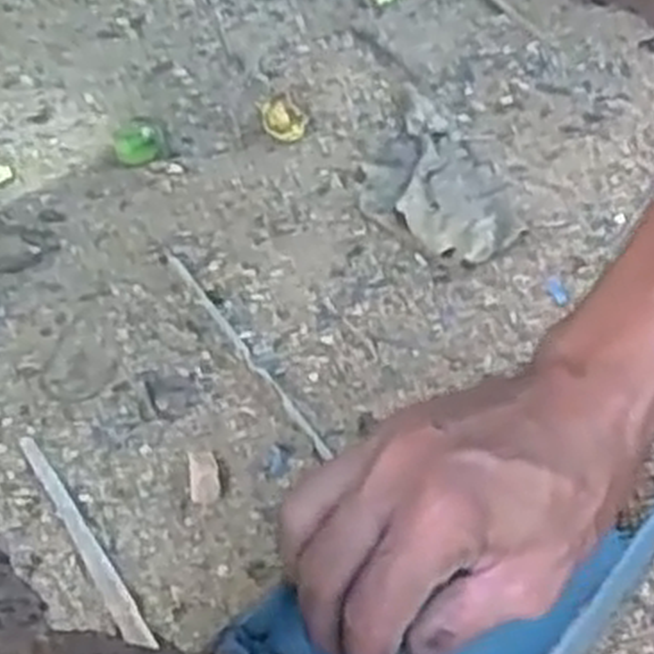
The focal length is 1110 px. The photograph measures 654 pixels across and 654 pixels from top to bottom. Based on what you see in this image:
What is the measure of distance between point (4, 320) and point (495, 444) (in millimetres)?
301

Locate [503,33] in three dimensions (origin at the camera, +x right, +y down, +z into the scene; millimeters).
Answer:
(121, -202, 753)

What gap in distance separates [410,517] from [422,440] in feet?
0.09

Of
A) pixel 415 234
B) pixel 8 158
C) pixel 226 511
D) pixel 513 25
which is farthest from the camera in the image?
pixel 513 25

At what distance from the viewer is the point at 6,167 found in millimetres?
657

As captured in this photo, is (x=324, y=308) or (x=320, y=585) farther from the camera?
(x=324, y=308)

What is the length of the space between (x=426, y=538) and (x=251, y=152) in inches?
14.70

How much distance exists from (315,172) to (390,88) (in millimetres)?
97

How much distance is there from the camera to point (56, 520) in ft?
1.58

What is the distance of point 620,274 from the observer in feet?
1.28

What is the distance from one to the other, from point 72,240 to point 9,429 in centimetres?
13.2

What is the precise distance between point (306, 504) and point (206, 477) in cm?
11.9

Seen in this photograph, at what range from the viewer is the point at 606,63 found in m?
0.72

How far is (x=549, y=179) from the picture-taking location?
648 millimetres

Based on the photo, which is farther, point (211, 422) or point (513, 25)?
point (513, 25)

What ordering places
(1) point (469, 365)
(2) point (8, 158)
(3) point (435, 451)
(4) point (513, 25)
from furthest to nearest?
(4) point (513, 25) → (2) point (8, 158) → (1) point (469, 365) → (3) point (435, 451)

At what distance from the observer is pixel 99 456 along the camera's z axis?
506 millimetres

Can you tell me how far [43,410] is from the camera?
0.53 metres

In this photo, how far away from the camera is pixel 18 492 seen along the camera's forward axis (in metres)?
0.49

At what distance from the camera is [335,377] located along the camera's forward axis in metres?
0.54

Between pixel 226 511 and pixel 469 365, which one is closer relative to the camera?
pixel 226 511

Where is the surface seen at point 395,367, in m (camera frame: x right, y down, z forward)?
(0.034, 0.020, 0.545)

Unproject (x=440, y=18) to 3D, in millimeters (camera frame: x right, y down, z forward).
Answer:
(79, -215, 765)
